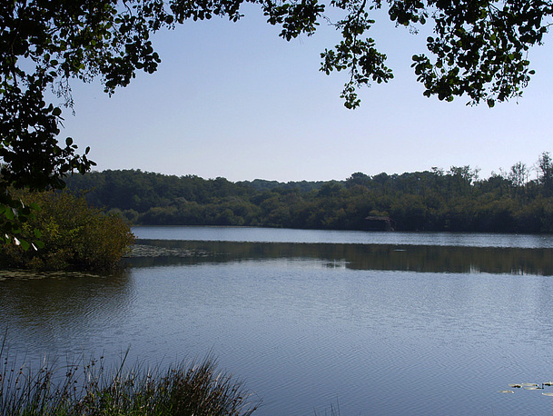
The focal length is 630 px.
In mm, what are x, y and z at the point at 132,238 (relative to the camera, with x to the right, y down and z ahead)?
(-6199, 1308, 26724)

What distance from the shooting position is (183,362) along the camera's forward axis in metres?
8.86

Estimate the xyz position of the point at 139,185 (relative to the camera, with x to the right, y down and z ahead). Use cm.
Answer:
(-1689, -271, 7695)

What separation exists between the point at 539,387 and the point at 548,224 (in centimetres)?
5930

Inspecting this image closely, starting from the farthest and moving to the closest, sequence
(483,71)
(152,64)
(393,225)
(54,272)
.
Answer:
(393,225) → (54,272) → (483,71) → (152,64)

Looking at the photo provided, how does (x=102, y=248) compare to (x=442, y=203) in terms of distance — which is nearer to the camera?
(x=102, y=248)

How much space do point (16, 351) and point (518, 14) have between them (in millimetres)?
8557

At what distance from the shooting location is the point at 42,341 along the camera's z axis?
35.3ft

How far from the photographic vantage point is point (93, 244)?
2466 cm

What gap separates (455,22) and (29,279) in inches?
713

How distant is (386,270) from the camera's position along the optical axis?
26651mm

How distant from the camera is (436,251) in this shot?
1549 inches

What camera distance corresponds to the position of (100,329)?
1214 centimetres

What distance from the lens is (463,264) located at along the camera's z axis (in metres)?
29.8

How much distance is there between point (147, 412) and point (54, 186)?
3068 mm

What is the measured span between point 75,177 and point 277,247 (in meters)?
15.7

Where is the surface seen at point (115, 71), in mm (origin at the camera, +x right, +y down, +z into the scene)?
(-1292, -1094, 5053)

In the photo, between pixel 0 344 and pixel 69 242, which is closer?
pixel 0 344

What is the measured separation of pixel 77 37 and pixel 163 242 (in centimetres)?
4221

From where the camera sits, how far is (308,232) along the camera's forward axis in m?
68.5

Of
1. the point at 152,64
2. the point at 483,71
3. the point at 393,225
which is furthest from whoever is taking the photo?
the point at 393,225

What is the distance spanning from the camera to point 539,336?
13.0 meters

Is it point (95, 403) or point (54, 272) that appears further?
point (54, 272)
